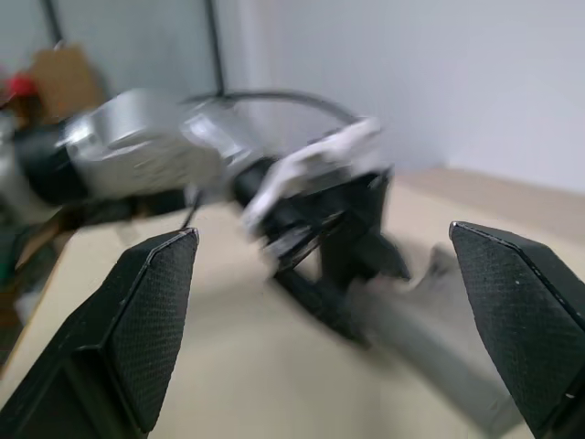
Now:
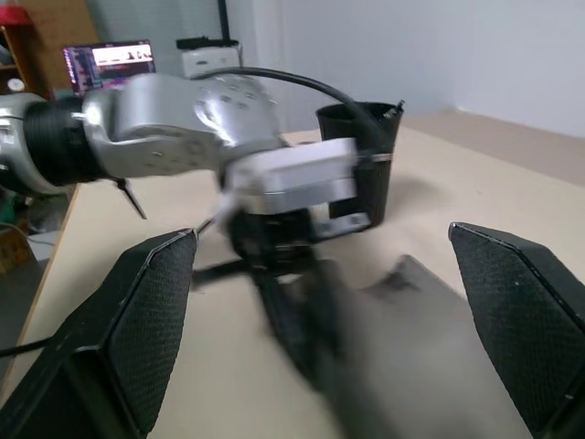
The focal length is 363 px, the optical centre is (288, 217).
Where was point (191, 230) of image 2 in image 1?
on the gripper
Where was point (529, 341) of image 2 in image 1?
on the gripper
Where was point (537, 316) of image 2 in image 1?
on the gripper
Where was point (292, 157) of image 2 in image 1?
moved
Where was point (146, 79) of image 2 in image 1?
moved
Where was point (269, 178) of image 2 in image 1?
moved
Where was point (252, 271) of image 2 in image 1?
moved
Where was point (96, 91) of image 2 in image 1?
moved
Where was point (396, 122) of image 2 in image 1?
[384, 190]
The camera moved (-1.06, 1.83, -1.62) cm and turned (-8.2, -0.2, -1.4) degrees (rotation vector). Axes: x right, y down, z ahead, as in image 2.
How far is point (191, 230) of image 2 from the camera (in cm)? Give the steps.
Same point in image 1: it moves with the camera, so can't triangulate
Depth by eye ≈ 10.3 cm
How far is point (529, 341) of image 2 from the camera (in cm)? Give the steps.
Same point in image 1: it moves with the camera, so can't triangulate
Depth by eye ≈ 6.8 cm
